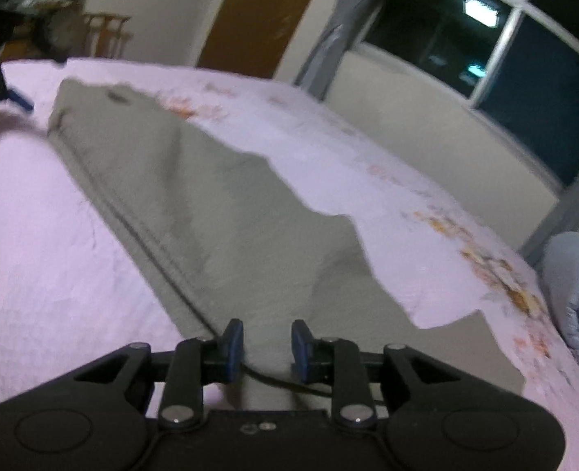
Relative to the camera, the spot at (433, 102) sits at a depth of 147.7 centimeters.
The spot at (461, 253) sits 56.5 centimeters from the camera.
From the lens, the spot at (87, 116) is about 29.9 centimeters away.
